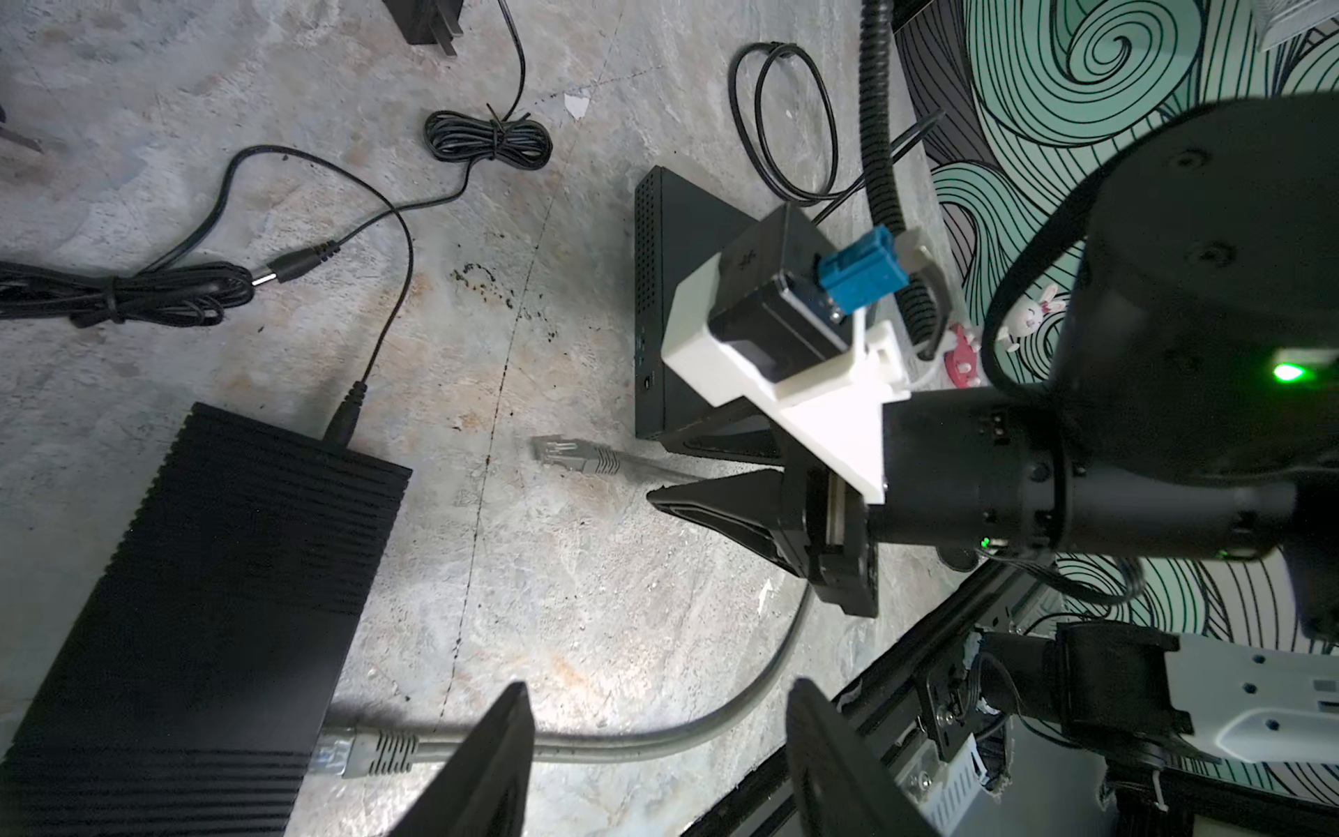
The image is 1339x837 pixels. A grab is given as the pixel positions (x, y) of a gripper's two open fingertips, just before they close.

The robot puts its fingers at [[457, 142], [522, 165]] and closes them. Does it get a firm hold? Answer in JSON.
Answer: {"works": false, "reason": "too_narrow"}

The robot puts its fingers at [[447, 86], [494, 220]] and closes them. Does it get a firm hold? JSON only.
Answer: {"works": true}

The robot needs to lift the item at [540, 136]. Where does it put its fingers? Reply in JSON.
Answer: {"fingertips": [[398, 91], [553, 208]]}

